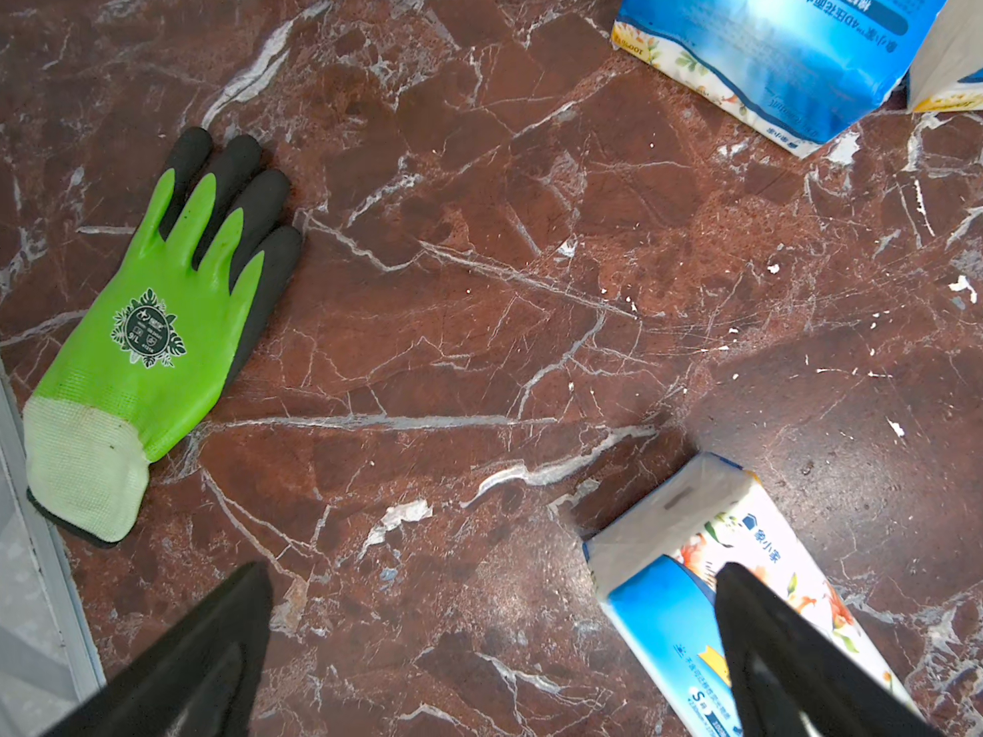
fingertips—the green glove located at (159, 346) distance?
Options: 27.3 centimeters | 15.6 centimeters
27.3 centimeters
